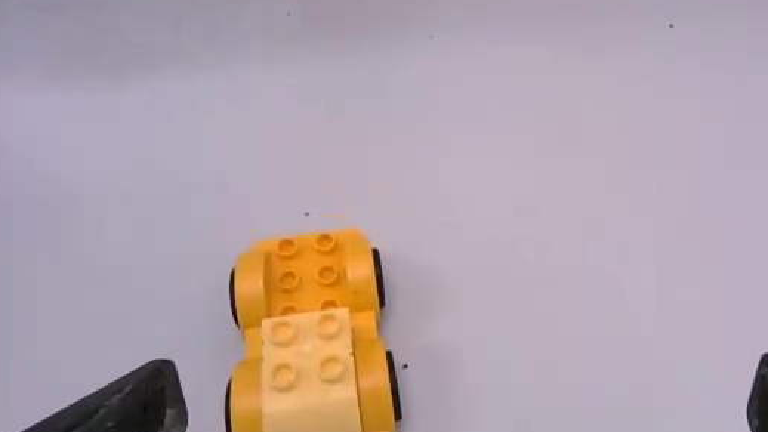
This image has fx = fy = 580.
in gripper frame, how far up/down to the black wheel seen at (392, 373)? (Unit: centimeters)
8.8 centimeters down
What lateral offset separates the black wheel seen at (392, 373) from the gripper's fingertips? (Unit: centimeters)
2.8 centimeters left
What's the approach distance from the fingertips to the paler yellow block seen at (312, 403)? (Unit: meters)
~0.071 meters
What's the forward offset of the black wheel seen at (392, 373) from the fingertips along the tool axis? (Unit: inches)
~3.6 inches
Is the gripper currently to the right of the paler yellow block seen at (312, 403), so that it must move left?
yes
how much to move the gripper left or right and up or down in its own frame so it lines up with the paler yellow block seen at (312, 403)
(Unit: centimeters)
5.2 centimeters left and 8.1 centimeters down
